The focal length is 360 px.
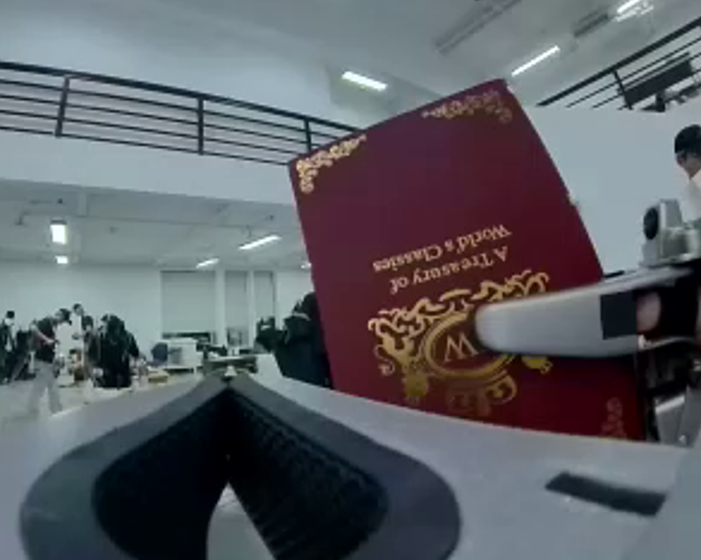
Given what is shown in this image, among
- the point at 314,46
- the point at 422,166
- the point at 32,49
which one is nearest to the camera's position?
the point at 422,166

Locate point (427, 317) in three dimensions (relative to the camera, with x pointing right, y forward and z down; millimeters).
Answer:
(47, 238, 23)

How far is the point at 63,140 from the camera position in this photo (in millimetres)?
2433

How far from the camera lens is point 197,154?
11.110 feet

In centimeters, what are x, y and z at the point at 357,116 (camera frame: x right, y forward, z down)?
(27.7, 684.4, -318.5)

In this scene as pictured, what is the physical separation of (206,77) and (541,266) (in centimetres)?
469.3

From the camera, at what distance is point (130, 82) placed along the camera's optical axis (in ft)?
9.802

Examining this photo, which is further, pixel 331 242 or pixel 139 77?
pixel 139 77

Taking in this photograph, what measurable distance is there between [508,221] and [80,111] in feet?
13.219

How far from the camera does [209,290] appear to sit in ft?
25.610

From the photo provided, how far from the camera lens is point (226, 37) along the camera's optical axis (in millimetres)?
4045

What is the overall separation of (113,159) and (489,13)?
7152 millimetres

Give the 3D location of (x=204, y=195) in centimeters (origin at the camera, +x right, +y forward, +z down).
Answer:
(-145.6, 340.0, -85.0)

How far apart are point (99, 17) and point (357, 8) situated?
4.355m

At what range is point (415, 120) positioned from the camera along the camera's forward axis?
0.784 ft

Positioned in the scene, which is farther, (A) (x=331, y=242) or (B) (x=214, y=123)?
(B) (x=214, y=123)

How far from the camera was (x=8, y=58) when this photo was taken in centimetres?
212.3

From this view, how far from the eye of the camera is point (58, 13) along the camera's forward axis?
249.5cm

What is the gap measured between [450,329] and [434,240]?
5.5 centimetres

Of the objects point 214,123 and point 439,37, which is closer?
point 214,123

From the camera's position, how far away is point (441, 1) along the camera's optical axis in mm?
5559

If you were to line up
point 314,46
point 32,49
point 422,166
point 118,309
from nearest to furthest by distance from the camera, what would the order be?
point 422,166 < point 32,49 < point 314,46 < point 118,309

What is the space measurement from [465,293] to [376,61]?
684.7 cm
